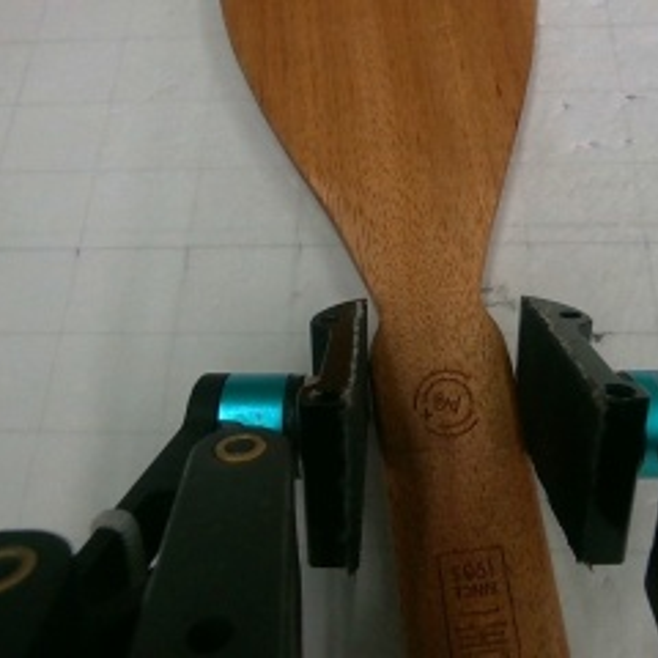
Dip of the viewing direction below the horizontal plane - 68°
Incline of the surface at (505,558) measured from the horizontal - 5°
